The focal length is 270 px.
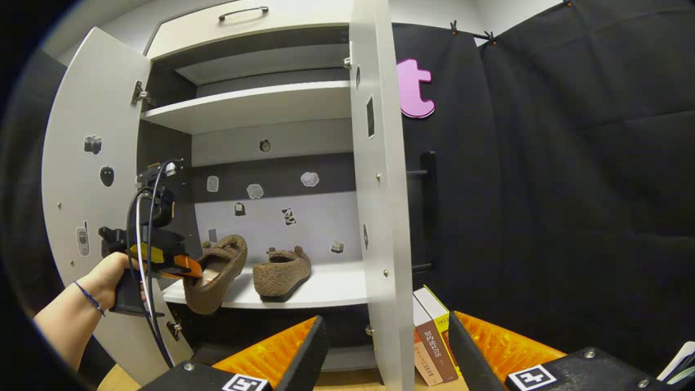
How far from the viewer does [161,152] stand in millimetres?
534

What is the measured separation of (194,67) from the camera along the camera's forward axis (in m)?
0.535

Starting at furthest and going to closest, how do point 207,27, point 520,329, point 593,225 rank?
1. point 520,329
2. point 593,225
3. point 207,27

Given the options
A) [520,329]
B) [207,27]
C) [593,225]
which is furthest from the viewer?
[520,329]

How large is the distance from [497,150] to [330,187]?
2.140 feet

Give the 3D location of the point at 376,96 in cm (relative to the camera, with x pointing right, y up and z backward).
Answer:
(2.3, 9.7, -21.0)

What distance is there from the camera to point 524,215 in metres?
0.804

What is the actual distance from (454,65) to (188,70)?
94.1 centimetres

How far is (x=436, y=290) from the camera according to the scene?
86.8 cm

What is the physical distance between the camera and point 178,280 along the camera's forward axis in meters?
0.533

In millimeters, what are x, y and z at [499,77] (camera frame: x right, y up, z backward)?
(606, 559, -843)

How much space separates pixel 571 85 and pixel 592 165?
1.042ft

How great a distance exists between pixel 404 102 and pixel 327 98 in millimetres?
404

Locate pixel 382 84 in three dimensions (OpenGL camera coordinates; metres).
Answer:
(0.026, 0.100, -0.191)

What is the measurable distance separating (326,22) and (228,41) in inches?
8.84

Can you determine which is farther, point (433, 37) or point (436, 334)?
point (433, 37)

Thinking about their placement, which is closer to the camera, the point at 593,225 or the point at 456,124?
the point at 593,225

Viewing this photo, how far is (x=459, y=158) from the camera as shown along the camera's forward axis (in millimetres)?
861

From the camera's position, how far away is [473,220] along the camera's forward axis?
866 mm

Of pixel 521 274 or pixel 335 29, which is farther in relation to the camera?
pixel 521 274

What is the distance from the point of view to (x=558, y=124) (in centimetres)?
64.0

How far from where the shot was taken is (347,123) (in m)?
0.735

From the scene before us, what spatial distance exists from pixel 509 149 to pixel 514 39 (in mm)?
544
